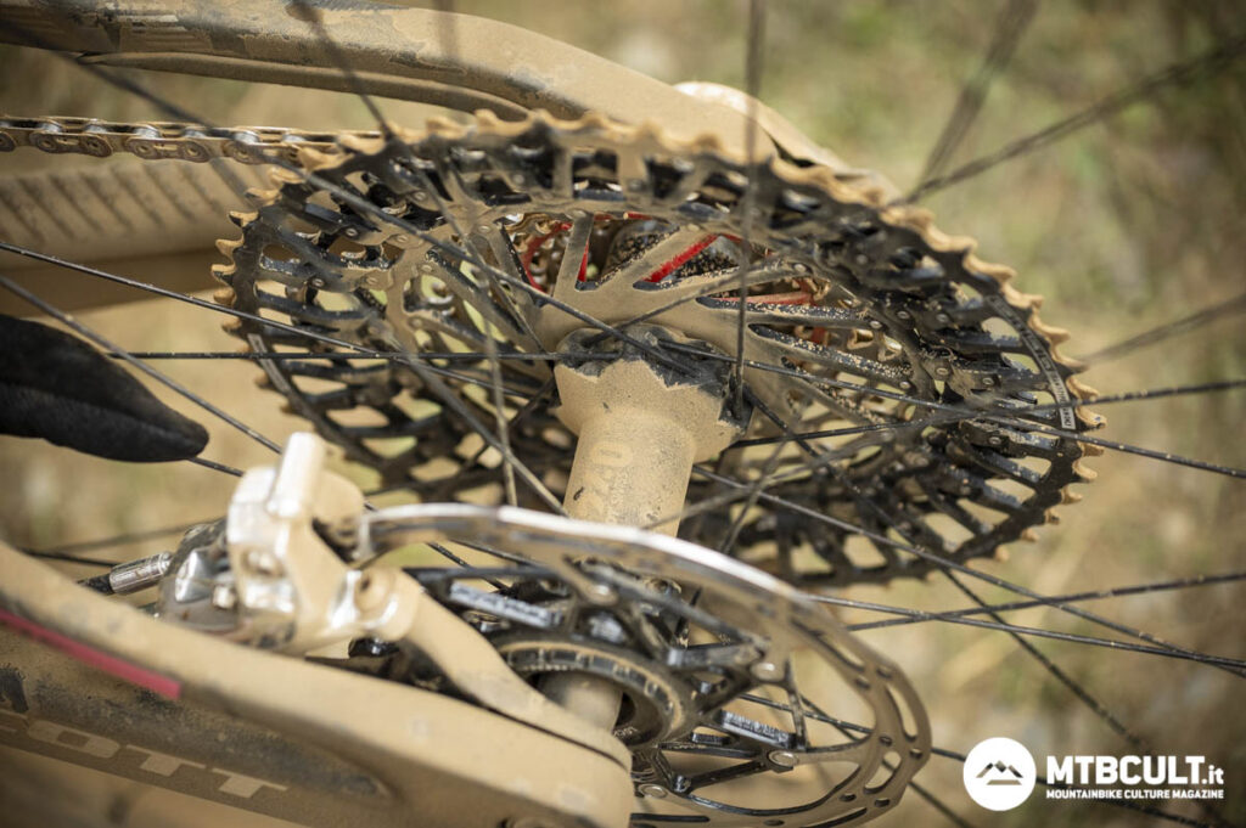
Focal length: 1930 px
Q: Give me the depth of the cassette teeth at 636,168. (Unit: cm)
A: 46.0 cm, roughly.
